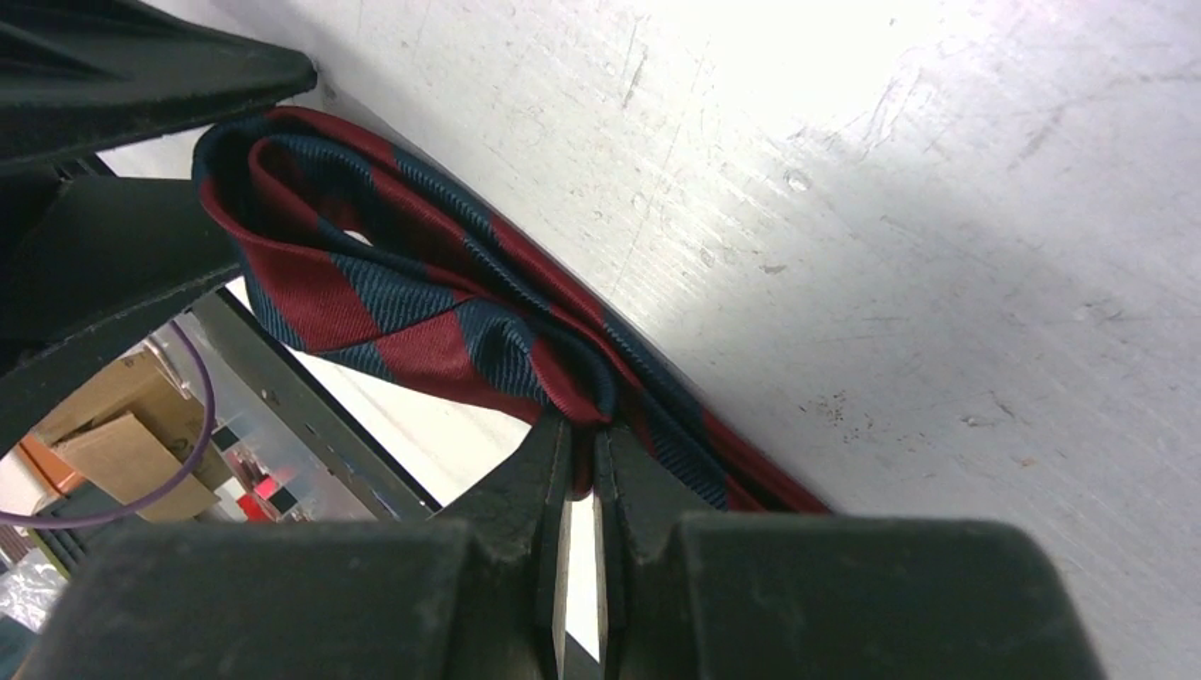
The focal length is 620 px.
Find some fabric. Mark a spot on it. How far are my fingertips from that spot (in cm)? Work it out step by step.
Where the fingertips would meet: at (583, 414), depth ≈ 14.9 cm
Fabric: at (444, 308), depth ≈ 13.3 cm
Forward = object depth − fingertip depth = 13.3 − 14.9 = -1.6 cm
Right of the fingertips ≈ -3.0 cm
Down from the fingertips ≈ -2.5 cm
Distance = √(forward² + right² + down²) = √((-1.6)² + (-3.0)² + (-2.5)²) = 4.2 cm
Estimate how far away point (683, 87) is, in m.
0.089
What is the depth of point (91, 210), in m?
0.163
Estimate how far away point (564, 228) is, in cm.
12.5
